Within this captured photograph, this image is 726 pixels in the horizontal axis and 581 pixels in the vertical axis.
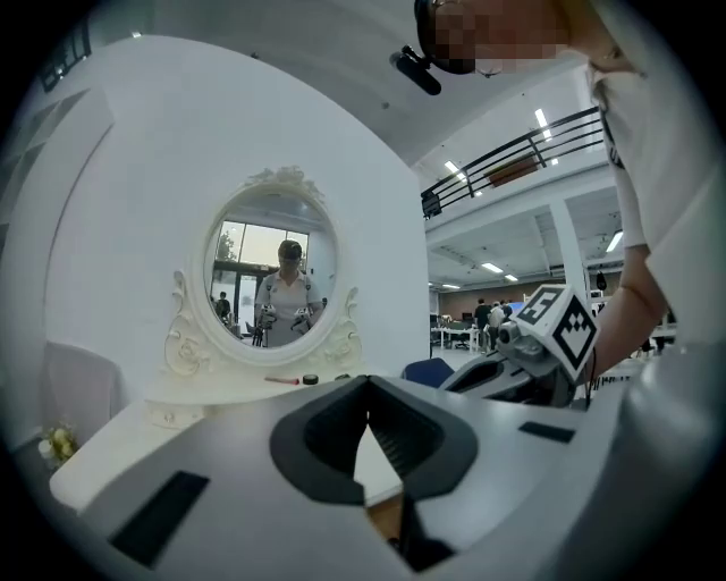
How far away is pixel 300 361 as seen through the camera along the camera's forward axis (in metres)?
0.515

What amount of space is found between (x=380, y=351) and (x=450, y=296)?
6238 millimetres

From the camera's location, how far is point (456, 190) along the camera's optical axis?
267.2 cm

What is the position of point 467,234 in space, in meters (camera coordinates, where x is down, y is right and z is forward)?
(-0.976, 1.823, 2.657)

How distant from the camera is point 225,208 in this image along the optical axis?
0.434m

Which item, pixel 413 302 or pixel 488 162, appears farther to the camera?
pixel 488 162

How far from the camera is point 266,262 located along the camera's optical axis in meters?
0.530

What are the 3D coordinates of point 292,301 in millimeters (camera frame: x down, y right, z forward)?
(38, -244, 560)

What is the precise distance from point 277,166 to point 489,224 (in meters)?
2.872

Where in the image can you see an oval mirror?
(278,284)

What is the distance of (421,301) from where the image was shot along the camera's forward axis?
35.86 inches

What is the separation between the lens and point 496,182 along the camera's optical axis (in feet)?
6.921

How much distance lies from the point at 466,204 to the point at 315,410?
3.192 meters

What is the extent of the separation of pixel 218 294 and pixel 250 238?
0.207 m

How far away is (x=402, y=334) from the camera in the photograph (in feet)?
2.611

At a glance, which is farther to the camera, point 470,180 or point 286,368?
point 470,180

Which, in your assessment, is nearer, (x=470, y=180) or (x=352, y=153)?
(x=352, y=153)

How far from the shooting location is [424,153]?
3319 millimetres
